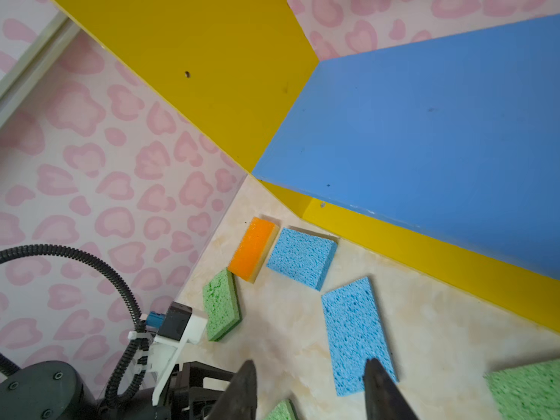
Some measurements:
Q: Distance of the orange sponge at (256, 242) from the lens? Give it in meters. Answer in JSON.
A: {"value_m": 0.495}
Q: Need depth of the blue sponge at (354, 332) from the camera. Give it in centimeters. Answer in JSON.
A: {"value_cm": 32.2}
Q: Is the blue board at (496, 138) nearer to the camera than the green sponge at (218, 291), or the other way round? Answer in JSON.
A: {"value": "blue board"}
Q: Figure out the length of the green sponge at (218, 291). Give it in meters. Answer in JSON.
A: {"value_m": 0.113}
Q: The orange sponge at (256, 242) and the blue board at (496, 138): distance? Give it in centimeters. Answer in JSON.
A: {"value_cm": 39.9}
